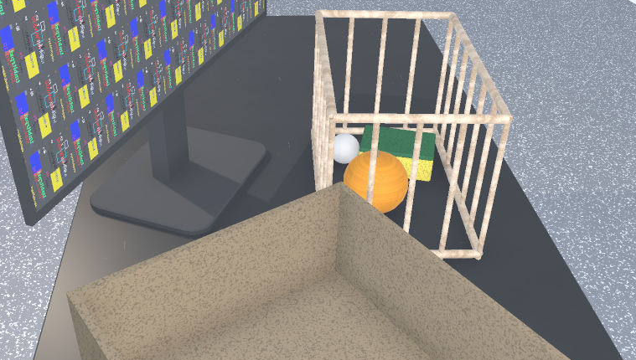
Operator: Given the monitor at (110, 83) and the ball at (345, 148), return the one farther from the camera. Reply in plain English.
Robot: The ball is deeper.
Operator: How far away does the surface at (64, 218) sit from the point where this was shot? In centimetres, please. No need to be exact. Reply in plain English.
Robot: Somewhere near 196 centimeters.
Operator: What margin of depth does the surface at (125, 213) have over the surface at (427, 313)? In centimetres, please. No need to be exact. Reply in plain English.
Robot: Just about 18 centimeters.
Operator: Do you think the surface at (44, 354) or the surface at (535, 337) is closer to the camera? Reply in plain English.
Robot: The surface at (535, 337) is closer to the camera.
